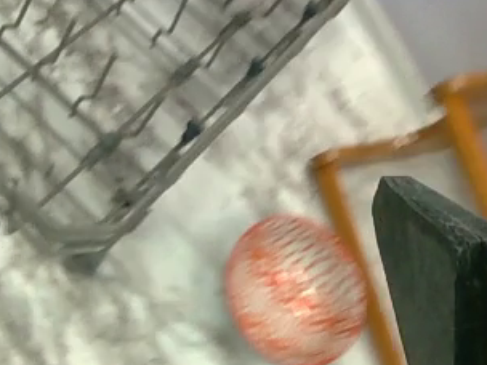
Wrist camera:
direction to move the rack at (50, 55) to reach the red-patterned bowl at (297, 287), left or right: right
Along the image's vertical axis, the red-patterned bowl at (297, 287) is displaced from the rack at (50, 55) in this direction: down.
